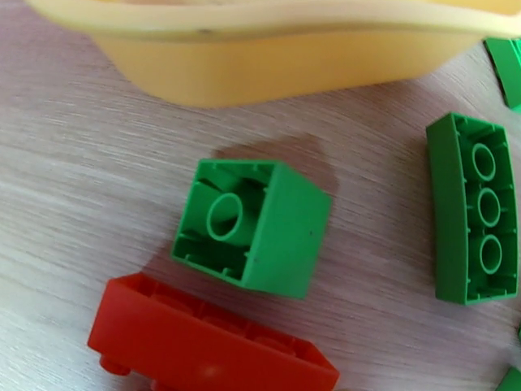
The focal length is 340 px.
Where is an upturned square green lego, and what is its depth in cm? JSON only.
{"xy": [249, 228], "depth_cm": 8.7}
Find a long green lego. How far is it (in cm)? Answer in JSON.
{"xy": [477, 207], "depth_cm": 8.6}
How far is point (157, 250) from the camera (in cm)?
11.1
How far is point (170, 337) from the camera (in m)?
0.08
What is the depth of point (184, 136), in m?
0.11
